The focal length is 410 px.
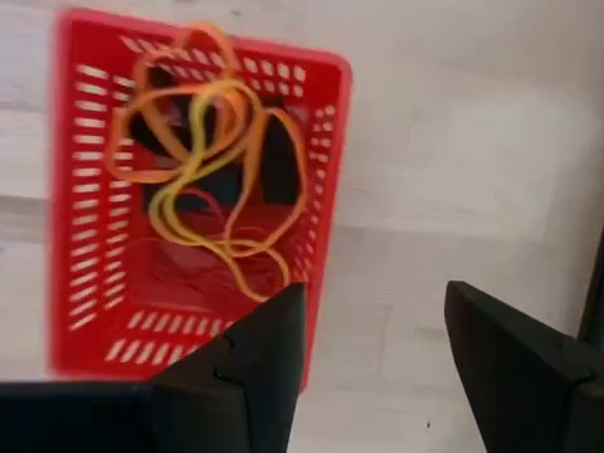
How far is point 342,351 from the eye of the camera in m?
0.25

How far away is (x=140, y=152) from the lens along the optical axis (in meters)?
0.21

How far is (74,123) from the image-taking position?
173mm

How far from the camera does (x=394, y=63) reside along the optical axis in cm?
22.0

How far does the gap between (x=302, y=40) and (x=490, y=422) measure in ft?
0.66

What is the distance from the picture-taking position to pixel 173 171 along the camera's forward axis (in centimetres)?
20.6

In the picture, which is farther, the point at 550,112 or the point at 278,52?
the point at 550,112

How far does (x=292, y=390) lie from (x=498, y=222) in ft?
0.65

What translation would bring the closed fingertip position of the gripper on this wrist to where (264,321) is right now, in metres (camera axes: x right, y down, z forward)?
(-0.027, 0.000, -0.028)

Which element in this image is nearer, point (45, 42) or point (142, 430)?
point (142, 430)

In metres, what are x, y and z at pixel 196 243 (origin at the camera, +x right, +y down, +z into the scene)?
(-0.055, 0.009, 0.220)

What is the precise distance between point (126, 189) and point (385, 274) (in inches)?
5.93

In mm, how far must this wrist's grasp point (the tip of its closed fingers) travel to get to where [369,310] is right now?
145

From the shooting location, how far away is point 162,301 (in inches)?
9.47

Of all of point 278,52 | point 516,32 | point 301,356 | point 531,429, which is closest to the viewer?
point 531,429

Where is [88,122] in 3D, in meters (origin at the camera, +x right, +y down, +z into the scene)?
(-0.090, -0.044, 0.179)

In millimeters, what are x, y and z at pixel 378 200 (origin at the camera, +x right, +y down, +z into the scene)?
(45, -15, 235)

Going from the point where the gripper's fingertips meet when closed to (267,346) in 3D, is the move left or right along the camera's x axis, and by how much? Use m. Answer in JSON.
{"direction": "left", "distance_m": 0.025}

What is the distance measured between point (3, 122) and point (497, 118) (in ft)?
0.88

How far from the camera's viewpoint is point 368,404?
0.26m

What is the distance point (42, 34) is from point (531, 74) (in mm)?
263

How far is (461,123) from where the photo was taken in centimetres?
22.6

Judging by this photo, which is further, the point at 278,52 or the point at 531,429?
the point at 278,52

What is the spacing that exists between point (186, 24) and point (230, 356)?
7.92 inches

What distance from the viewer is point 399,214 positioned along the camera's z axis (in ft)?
0.78

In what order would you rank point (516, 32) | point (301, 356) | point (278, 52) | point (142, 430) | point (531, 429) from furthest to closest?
point (516, 32) > point (278, 52) > point (301, 356) > point (531, 429) > point (142, 430)

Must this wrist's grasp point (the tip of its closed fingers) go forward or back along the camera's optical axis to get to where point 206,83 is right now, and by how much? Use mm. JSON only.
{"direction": "forward", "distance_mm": 77}
